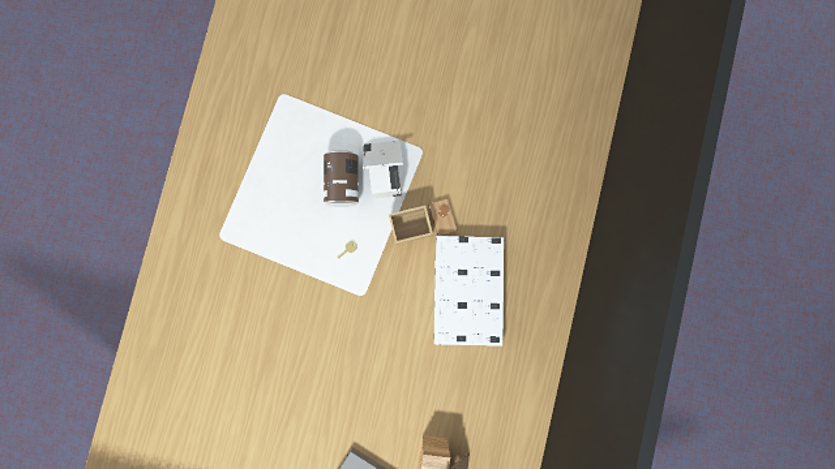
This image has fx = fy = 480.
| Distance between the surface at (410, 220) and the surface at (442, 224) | 0.072 m |
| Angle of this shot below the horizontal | 86 deg |
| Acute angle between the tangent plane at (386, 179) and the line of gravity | 90 deg |
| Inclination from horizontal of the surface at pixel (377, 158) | 50 deg |
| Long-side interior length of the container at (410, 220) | 0.071 m |
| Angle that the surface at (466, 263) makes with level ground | 0 deg |
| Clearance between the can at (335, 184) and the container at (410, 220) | 0.070 m |
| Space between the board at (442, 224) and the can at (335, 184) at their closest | 0.151 m |
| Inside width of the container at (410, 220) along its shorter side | 0.054 m |
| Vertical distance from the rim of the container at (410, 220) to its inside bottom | 0.055 m |
